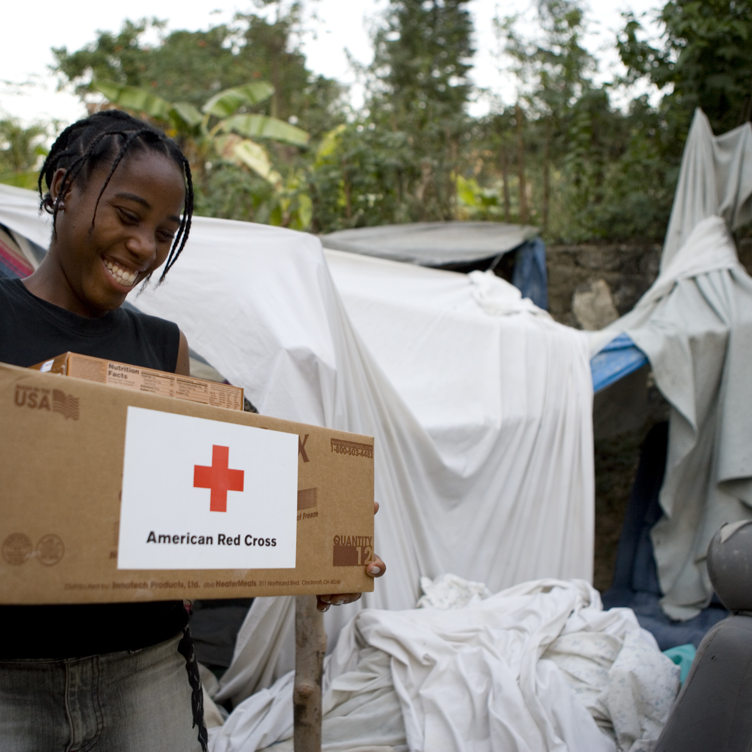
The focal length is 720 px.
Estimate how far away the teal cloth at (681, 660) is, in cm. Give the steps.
Edge pixels: (682, 644), (682, 685)
Real size ≈ 15.0 cm
Size in pixels = 685 − 644 = 41 px
Distance = focal length × real size / size in pixels = 720 × 15.0 / 41 = 263.4 cm
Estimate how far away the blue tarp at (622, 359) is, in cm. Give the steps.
Edge pixels: (593, 389), (647, 358)
Real size ≈ 30.0 cm
Size in pixels = √((647 − 593)² + (389 − 358)²) = 62 px
Distance = focal length × real size / size in pixels = 720 × 30.0 / 62 = 348.4 cm
